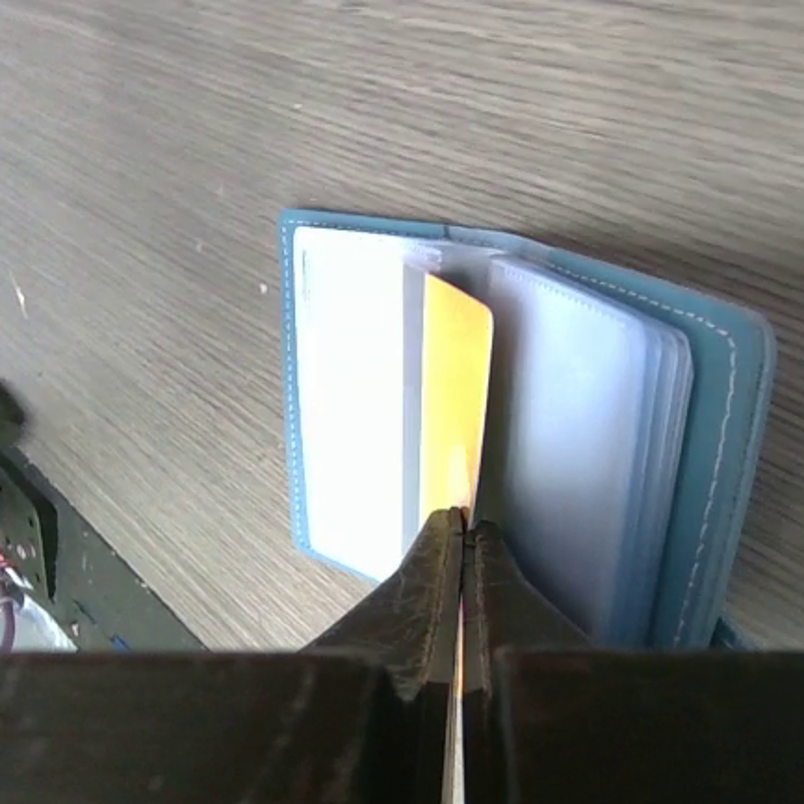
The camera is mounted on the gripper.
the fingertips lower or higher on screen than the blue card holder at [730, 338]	lower
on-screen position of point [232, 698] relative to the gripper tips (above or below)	below
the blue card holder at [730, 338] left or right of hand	right
